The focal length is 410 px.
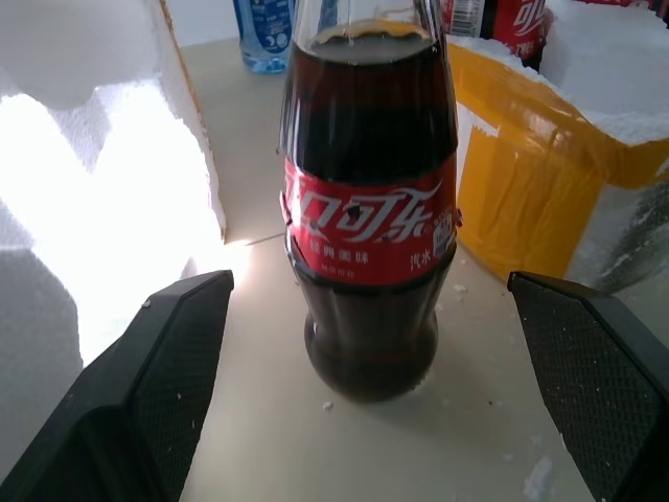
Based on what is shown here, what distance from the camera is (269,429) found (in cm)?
17.1

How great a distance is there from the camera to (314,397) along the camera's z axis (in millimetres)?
179

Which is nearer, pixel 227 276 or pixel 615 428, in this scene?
pixel 615 428

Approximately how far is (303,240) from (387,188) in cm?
3.1

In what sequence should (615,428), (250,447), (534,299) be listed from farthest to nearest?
1. (250,447)
2. (534,299)
3. (615,428)

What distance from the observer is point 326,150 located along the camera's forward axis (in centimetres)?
10.0

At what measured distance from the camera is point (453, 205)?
0.395ft

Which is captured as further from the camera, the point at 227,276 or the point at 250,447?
the point at 250,447

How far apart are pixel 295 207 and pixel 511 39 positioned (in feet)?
0.517

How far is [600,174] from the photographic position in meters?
0.138

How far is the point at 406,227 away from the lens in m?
0.110

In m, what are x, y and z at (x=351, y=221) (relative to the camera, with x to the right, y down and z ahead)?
(0.004, -0.008, 0.108)

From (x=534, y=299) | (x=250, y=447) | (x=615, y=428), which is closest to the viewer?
(x=615, y=428)

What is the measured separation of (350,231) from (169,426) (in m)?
0.063

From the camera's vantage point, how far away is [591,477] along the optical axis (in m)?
0.071

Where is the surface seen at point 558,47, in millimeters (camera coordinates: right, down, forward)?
(111, -102, 201)

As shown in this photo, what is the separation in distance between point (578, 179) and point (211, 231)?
17.9cm

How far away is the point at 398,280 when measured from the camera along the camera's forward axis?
12.1cm

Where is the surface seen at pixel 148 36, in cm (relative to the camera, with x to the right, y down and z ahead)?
(-7.5, -8.7, 16.4)

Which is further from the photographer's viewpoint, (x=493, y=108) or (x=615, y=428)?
(x=493, y=108)

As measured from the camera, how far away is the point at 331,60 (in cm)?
9.2

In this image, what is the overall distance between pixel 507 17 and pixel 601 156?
10.1 centimetres

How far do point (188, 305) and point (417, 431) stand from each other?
4.91 inches
